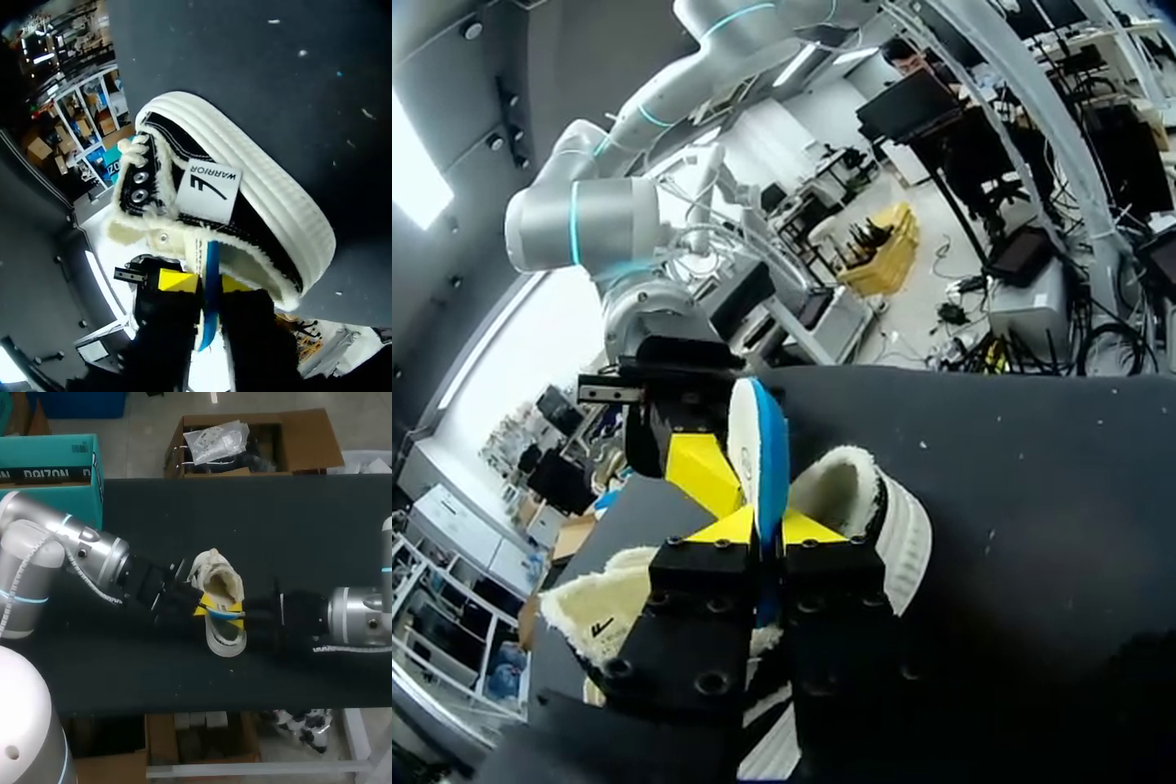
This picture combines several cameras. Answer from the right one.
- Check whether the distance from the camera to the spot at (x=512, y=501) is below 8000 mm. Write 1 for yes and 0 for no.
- 1
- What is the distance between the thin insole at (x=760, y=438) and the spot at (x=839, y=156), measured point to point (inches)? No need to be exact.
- 267 in
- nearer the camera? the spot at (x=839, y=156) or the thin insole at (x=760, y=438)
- the thin insole at (x=760, y=438)
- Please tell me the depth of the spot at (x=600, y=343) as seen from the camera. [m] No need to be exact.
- 4.09 m
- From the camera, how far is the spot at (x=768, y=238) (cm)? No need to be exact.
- 180 cm
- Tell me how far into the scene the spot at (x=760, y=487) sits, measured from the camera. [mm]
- 101 mm
